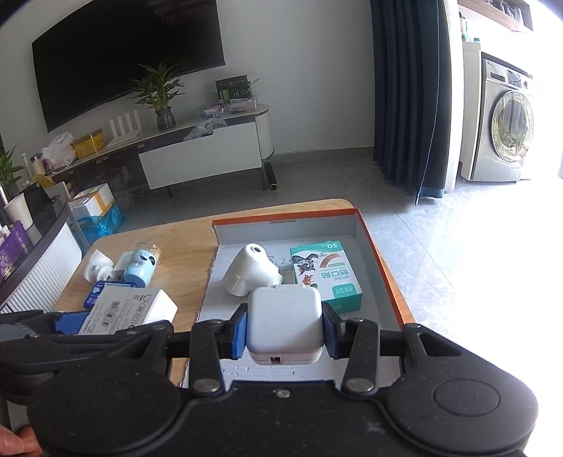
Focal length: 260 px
Would you say the spot at pixel (195, 211) sits under 60 centimeters away from the camera? True or false?

False

Between the spot at pixel (394, 352) and the spot at pixel (290, 348), how far is it? [centimeters]

Around 4.4 centimeters

what depth is the spot at pixel (394, 352) at
[centimeters]

Around 8.3 centimeters

Need to know the nearer one: the spot at pixel (290, 348) or the spot at pixel (296, 184).

The spot at pixel (290, 348)

Quick one: depth of the spot at pixel (127, 75)? [centimeters]

Around 109.3 centimeters

Where along the depth axis is the spot at pixel (316, 215), counting from the camera? [centimeters]

Around 39.0 centimeters

From where this photo was taken, how far away is the spot at pixel (446, 176)? [centimeters]

Around 111.4 centimeters

